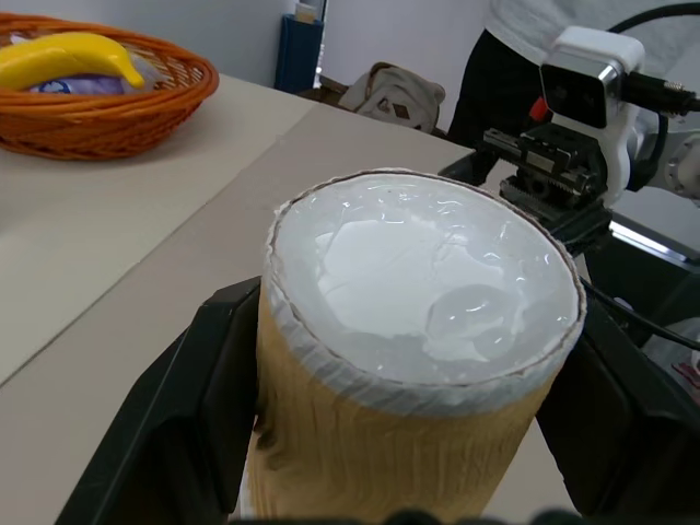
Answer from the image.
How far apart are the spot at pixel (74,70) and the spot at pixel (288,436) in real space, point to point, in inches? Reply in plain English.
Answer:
The vector from the spot at pixel (74,70) to the spot at pixel (288,436) has a length of 18.5 inches.
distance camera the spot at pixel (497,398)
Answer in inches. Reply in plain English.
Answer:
The spot at pixel (497,398) sits 2.4 inches from the camera.
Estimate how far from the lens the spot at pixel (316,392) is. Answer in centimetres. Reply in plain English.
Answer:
In this image, the depth of the spot at pixel (316,392) is roughly 6.3 centimetres.
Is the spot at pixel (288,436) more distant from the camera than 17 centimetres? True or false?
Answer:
False.
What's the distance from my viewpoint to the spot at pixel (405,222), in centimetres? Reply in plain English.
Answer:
In camera coordinates, the spot at pixel (405,222) has a depth of 8.5 centimetres.
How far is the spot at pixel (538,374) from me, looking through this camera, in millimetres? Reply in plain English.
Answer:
In camera coordinates, the spot at pixel (538,374) has a depth of 62 millimetres.
